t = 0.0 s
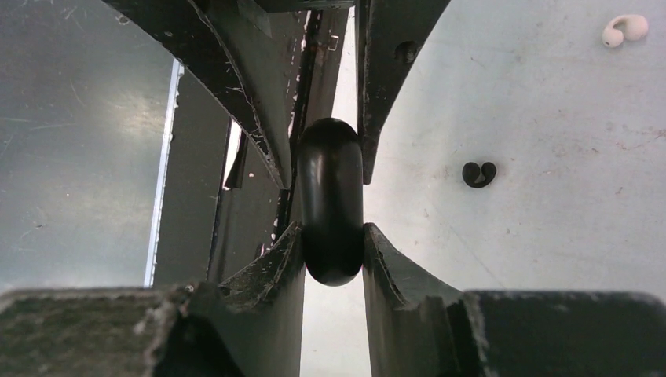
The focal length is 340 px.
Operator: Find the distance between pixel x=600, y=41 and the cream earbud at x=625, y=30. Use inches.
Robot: About 0.6 in.
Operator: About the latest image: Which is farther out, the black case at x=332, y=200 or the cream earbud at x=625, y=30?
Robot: The cream earbud.
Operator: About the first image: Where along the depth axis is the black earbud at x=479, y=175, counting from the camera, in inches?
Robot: About 10.9 in.
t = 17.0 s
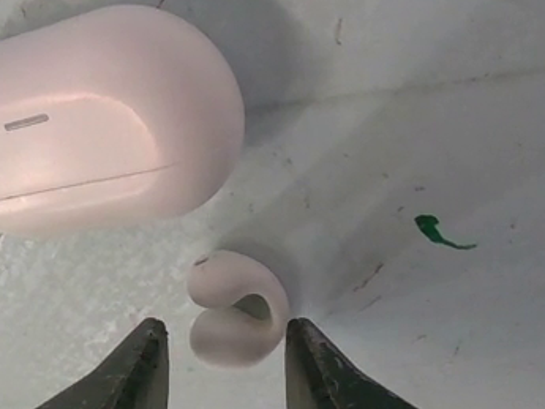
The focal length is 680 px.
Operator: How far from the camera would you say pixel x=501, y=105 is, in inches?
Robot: About 4.7 in.
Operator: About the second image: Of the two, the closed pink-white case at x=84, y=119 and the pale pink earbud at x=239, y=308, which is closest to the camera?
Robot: The closed pink-white case.
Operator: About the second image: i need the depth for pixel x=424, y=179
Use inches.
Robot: About 5.1 in.
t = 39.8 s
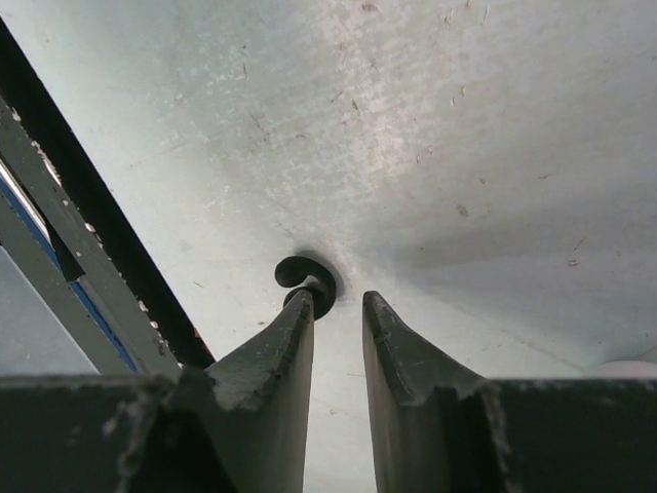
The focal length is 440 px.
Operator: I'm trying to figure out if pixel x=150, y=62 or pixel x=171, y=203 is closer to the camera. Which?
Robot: Pixel x=150, y=62.
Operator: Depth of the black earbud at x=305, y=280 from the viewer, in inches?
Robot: About 6.8 in.
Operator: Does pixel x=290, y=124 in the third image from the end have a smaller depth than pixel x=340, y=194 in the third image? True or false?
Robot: False.
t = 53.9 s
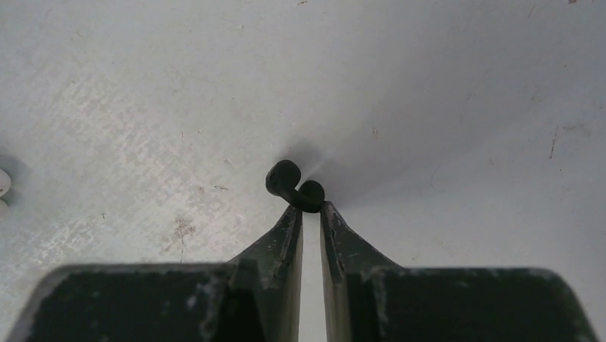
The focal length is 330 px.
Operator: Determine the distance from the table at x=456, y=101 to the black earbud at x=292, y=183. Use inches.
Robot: About 3.0 in.
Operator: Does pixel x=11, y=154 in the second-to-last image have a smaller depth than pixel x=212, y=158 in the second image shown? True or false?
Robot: False.
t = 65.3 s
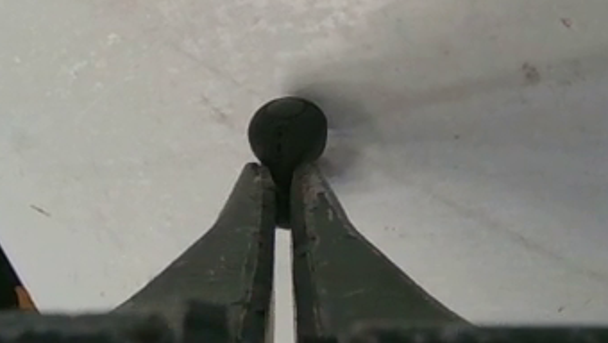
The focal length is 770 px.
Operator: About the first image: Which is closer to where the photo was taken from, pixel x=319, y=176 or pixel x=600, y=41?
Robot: Pixel x=319, y=176.
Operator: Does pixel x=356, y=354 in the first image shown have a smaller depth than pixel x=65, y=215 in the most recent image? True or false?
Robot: False.
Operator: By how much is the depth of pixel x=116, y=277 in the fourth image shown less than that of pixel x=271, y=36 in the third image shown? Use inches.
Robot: 3.7 in.
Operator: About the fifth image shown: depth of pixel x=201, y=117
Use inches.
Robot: About 6.8 in.
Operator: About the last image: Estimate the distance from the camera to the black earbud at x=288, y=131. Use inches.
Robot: About 6.0 in.
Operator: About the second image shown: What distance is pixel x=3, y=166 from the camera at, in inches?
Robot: About 4.9 in.
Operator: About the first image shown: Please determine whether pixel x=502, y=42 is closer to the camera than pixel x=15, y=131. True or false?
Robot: True.
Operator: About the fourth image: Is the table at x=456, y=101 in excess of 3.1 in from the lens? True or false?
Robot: True.
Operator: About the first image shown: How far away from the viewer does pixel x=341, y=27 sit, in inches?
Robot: About 12.0 in.
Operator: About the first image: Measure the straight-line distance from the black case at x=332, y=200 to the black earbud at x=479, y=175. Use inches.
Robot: About 7.8 in.
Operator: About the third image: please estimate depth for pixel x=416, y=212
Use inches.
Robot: About 5.4 in.
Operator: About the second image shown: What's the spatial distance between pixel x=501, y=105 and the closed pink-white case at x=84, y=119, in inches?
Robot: About 2.8 in.
